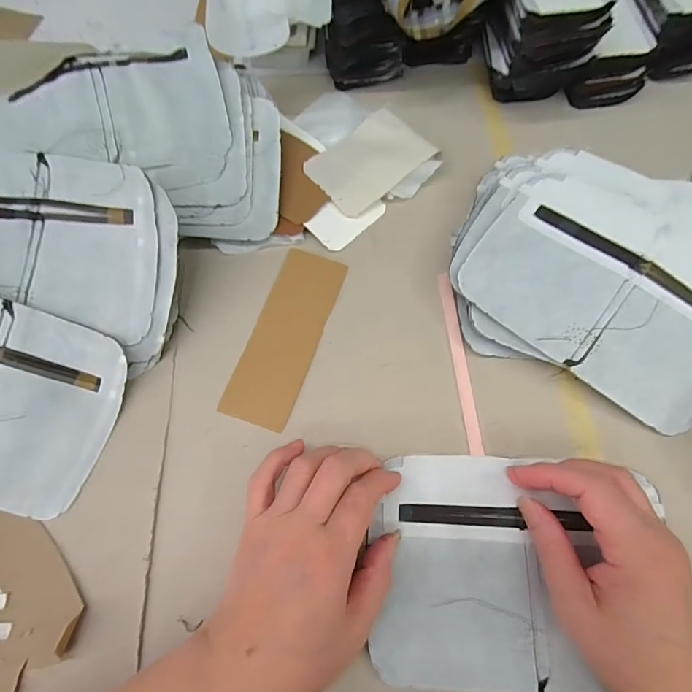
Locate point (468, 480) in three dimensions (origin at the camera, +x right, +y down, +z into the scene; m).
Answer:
(0.084, 0.092, 0.283)

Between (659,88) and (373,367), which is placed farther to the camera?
(659,88)

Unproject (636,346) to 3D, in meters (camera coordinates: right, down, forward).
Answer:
(0.207, 0.000, 0.295)

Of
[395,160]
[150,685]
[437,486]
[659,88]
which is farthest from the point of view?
[659,88]

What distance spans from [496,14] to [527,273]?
0.265m

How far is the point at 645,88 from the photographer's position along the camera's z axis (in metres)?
0.406

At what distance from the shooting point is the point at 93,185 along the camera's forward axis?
299 millimetres

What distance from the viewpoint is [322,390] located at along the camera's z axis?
0.310 meters

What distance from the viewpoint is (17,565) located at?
10.26 inches

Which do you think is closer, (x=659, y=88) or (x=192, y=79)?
(x=192, y=79)

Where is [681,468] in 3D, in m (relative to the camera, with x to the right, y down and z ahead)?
(0.232, 0.085, 0.287)

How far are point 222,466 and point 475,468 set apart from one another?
0.575 feet

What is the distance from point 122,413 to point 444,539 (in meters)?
0.238

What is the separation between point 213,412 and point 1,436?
0.137m

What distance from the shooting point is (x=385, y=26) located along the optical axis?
0.364m

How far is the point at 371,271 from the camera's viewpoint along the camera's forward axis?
1.131 feet

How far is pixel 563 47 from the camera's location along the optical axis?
1.091 feet

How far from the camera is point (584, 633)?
0.726 ft

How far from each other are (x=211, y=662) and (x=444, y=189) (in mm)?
371

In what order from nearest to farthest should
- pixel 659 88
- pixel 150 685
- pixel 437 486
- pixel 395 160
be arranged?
pixel 150 685
pixel 437 486
pixel 395 160
pixel 659 88

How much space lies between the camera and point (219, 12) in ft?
1.093

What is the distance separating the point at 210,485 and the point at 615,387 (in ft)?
0.950

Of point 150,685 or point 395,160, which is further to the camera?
point 395,160
